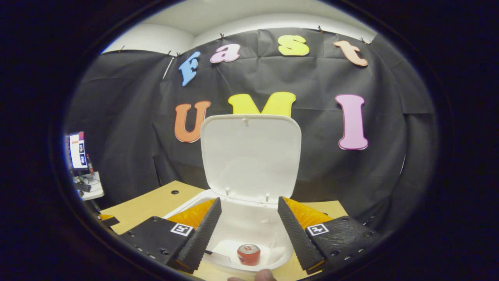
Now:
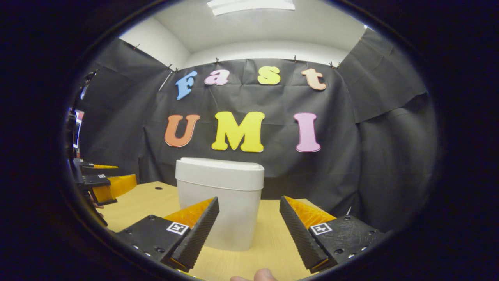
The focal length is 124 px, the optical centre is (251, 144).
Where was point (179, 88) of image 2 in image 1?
[183, 72]
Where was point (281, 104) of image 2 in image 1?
[316, 81]
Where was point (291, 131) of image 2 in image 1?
[332, 119]
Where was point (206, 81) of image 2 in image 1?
[212, 59]
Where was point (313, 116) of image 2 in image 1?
[360, 100]
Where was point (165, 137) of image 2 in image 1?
[175, 131]
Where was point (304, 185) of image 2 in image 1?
[340, 188]
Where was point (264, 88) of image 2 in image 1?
[289, 60]
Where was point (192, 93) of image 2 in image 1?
[198, 76]
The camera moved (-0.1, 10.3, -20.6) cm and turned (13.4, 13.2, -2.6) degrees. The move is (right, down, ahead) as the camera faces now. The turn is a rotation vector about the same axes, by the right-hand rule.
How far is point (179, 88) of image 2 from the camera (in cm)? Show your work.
Same point in image 1: (183, 72)
Lens distortion: too large to triangulate
Depth by eye ≈ 93.5 cm
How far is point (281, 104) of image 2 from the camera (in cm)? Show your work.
Same point in image 1: (316, 81)
Lens distortion: too large to triangulate
Depth by eye ≈ 81.6 cm
